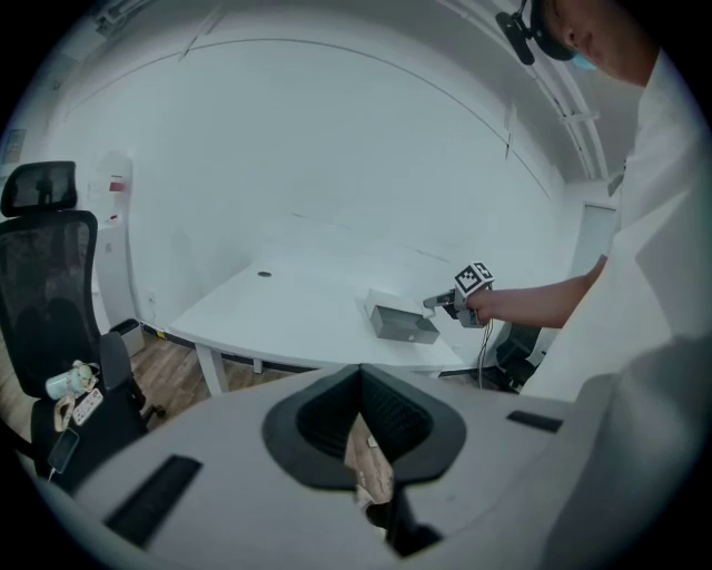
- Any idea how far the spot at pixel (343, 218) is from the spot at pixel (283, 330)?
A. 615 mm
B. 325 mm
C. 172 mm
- A. 615 mm
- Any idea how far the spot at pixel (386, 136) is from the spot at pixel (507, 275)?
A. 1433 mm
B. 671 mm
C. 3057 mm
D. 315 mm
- A. 1433 mm
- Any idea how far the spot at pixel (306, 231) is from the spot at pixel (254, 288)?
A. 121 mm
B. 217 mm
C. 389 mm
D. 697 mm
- C. 389 mm
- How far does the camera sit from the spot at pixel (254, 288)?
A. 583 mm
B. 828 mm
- A. 583 mm
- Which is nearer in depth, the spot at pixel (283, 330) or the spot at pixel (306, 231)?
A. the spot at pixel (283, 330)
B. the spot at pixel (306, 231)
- A. the spot at pixel (283, 330)
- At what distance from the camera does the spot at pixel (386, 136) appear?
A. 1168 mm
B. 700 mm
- B. 700 mm
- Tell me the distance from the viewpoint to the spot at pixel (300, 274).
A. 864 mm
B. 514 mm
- A. 864 mm
